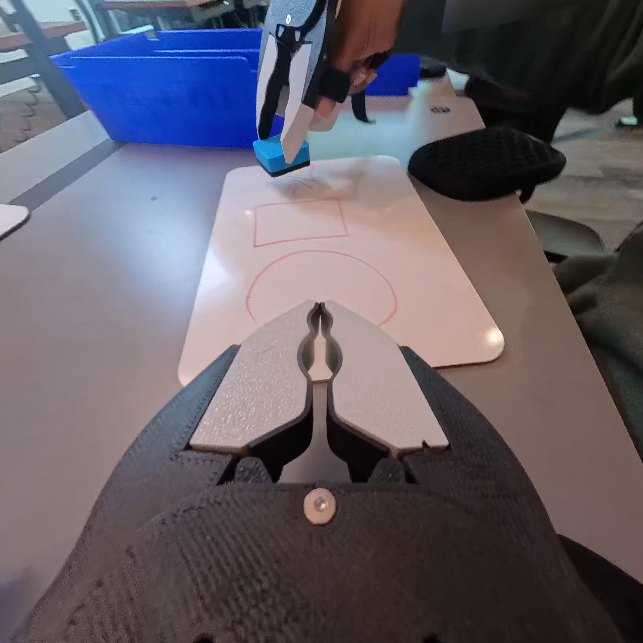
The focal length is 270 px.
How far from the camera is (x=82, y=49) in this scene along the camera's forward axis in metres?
0.391

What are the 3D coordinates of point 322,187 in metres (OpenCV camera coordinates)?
(0.001, -0.166, 0.332)

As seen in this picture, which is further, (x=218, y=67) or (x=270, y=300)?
(x=218, y=67)

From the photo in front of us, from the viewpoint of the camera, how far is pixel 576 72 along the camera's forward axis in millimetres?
273

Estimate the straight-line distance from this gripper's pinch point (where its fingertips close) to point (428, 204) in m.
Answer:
0.232

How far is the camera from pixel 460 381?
177 millimetres

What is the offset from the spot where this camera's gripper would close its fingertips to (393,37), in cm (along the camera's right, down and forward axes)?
(7.0, -26.7, 11.7)

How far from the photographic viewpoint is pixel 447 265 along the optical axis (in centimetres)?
24.1

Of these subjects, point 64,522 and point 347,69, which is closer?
point 64,522

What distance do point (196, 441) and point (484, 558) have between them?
6.1cm

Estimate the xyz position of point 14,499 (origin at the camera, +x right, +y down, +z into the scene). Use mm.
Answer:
(-168, 97, 147)

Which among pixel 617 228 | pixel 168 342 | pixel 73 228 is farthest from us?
pixel 617 228

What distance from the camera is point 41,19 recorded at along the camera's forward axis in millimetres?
3525

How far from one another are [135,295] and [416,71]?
0.695 metres

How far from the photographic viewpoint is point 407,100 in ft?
1.700

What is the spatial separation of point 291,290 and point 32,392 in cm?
19.3

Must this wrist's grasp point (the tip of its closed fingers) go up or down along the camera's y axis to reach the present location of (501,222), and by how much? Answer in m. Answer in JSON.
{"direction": "up", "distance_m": 0.092}

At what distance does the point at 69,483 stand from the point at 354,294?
0.708 feet

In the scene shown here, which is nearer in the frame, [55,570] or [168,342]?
[55,570]

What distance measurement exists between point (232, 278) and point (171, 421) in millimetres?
189

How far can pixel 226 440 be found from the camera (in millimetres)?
65

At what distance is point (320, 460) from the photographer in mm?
153

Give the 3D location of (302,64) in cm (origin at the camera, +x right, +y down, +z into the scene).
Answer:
(-1.7, -22.9, 24.0)

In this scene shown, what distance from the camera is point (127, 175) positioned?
371mm

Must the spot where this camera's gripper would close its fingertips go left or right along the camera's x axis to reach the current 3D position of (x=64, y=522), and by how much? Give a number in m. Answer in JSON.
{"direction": "left", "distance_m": 0.133}

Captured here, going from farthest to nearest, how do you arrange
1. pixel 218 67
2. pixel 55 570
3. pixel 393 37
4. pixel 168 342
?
pixel 218 67 → pixel 393 37 → pixel 168 342 → pixel 55 570

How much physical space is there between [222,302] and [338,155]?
29.1 centimetres
